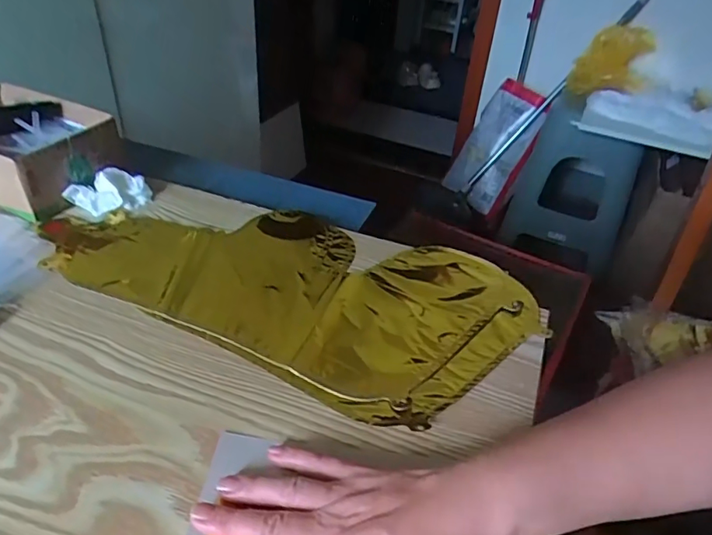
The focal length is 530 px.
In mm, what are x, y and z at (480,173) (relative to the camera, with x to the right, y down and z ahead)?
(480, -360, 2021)

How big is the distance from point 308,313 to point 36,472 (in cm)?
22.1

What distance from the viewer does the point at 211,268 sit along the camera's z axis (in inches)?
19.27

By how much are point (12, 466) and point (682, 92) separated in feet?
8.60

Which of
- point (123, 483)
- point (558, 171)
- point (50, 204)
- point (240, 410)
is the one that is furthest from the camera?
point (558, 171)

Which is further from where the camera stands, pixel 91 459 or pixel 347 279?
pixel 347 279

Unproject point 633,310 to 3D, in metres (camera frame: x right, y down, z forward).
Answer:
(0.470, 0.073, 0.888)

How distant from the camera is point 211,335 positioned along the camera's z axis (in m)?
0.42

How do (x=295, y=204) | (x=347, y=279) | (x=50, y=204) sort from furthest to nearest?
(x=295, y=204) > (x=50, y=204) > (x=347, y=279)

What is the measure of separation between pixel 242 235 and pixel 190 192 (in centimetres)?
11.8

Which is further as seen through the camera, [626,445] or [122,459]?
[122,459]

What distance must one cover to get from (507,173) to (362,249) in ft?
5.39

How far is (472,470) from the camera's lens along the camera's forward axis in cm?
28.9

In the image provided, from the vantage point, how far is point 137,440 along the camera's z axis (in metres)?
0.35

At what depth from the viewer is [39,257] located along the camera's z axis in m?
0.49

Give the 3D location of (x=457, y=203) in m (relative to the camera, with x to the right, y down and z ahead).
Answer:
(0.435, -0.275, 2.252)

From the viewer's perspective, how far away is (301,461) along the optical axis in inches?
12.86

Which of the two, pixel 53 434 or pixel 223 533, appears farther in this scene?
pixel 53 434

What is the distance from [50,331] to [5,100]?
38.8 cm

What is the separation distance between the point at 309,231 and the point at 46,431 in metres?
0.30

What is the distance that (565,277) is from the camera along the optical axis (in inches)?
37.83

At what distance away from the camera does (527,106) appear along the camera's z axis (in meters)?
2.26

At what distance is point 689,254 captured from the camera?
0.87m
